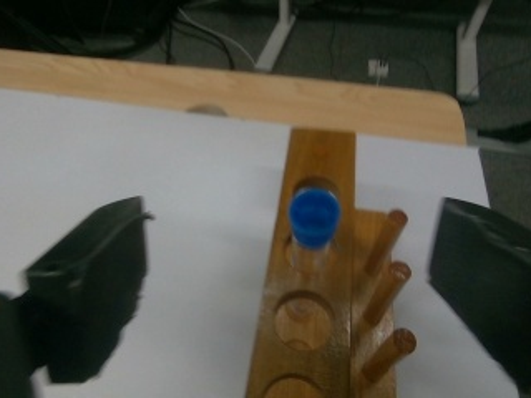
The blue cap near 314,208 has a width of 1.5 cm.
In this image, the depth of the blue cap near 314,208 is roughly 11.7 cm.
